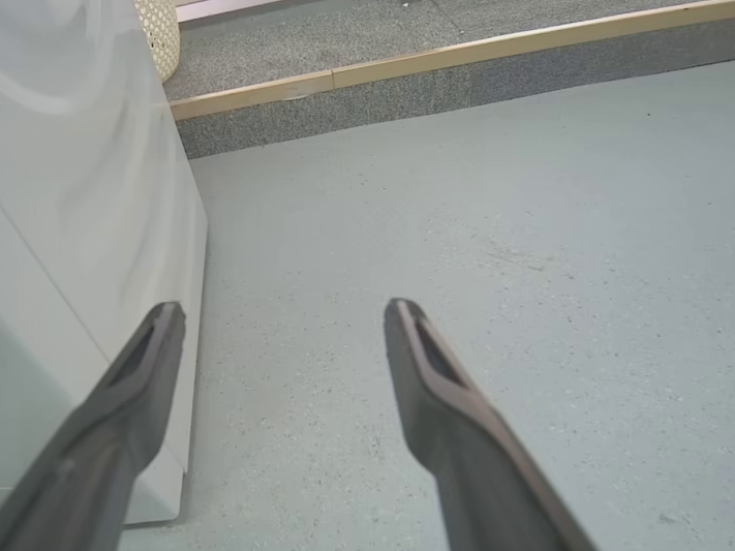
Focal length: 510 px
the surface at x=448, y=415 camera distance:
3.5 inches
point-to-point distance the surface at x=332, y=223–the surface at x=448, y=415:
27.4 inches
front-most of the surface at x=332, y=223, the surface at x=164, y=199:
the surface at x=164, y=199
